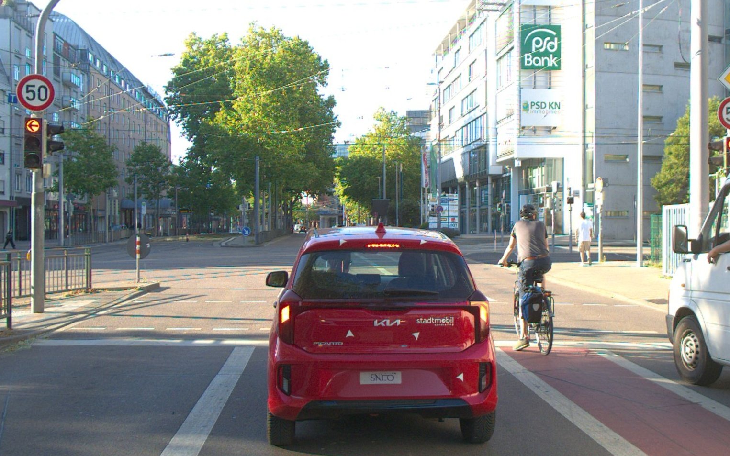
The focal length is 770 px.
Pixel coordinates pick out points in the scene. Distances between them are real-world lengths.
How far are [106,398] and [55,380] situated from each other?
3.29 ft

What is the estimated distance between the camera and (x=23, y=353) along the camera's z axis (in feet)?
30.1

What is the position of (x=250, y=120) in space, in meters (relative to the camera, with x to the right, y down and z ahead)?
(-9.27, -8.32, 63.10)

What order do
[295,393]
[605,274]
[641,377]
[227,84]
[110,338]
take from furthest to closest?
[227,84] > [605,274] > [110,338] > [641,377] > [295,393]

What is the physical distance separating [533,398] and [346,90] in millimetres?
30881

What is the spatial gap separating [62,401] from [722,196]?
21.0 ft

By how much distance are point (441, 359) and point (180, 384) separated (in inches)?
134

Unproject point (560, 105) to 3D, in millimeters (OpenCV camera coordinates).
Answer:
(16929, -10116, 66283)

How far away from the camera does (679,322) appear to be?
8207 millimetres

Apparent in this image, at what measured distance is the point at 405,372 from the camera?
5171mm

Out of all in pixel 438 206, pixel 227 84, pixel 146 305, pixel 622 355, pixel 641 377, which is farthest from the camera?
pixel 227 84

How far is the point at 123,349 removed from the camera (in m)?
9.49

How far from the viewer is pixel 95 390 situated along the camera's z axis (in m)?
7.22

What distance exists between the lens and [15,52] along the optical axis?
3103 inches

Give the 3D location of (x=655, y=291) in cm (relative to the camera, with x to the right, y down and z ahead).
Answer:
(667, 138, 1754)

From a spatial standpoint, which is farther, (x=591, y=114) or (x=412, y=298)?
(x=591, y=114)

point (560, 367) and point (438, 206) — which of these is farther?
point (438, 206)

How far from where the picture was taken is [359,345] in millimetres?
5099

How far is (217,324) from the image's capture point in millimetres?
11938

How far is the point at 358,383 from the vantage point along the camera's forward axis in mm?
4938

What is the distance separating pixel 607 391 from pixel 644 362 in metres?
2.05

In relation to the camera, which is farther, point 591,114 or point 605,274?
point 591,114

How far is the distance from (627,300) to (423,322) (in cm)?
1284
